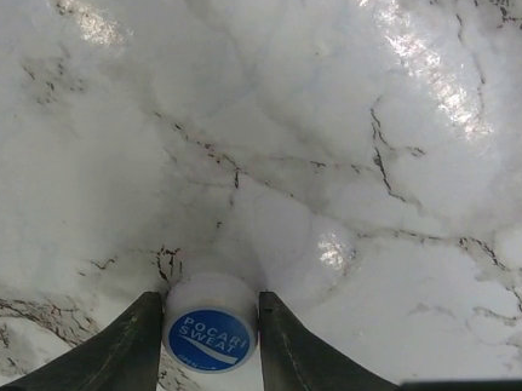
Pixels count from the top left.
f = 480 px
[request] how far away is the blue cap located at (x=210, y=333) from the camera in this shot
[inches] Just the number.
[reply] 5.5
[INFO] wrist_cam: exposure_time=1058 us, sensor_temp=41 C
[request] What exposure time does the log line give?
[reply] The log line gives an exposure time of 1058 us.
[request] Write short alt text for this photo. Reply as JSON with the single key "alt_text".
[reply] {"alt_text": "A round labelled cap between two dark gripper fingers, above a veined marble-look surface"}
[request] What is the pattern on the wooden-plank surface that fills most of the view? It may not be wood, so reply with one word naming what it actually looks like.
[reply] Marble
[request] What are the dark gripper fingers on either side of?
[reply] The round bottle cap
